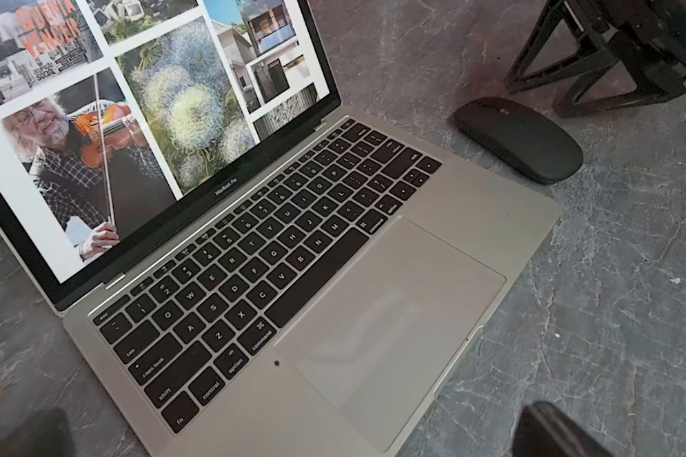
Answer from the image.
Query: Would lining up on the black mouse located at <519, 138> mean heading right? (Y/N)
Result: Y
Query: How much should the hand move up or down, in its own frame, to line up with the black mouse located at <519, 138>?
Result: 2.9 in down
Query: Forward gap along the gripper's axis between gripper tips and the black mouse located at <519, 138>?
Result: 11.8 in
